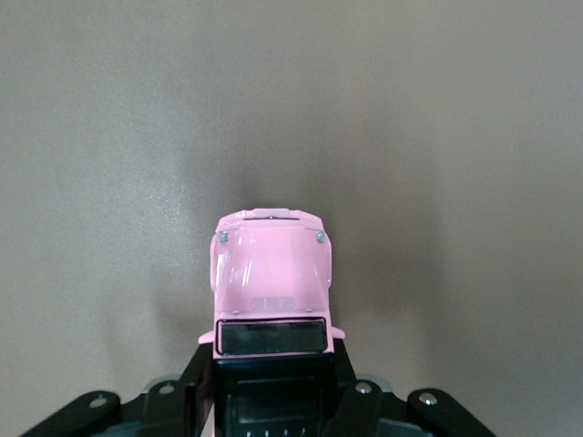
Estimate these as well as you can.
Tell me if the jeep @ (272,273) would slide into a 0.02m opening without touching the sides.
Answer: Nope.
